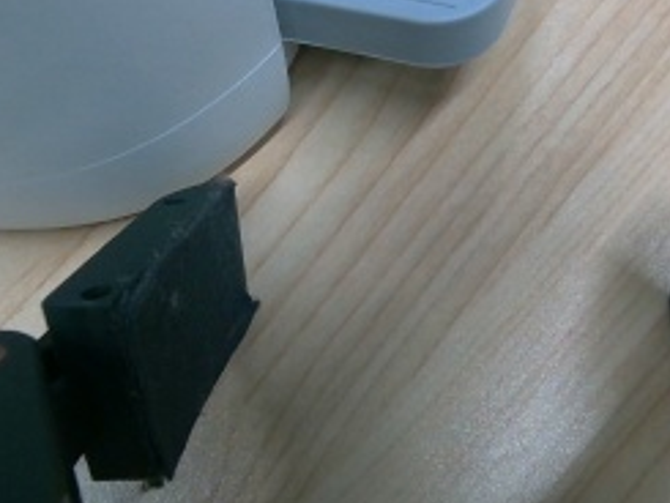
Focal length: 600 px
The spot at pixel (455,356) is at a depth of 9.8 centimetres.
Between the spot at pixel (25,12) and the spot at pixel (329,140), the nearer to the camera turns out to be the spot at pixel (25,12).
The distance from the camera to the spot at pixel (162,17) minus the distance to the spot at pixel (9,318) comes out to -3.1 centimetres.
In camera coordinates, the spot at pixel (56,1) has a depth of 7.3 centimetres.
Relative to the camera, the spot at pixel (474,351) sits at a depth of 9.8 centimetres.
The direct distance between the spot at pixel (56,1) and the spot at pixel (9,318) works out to 6.0 centimetres.
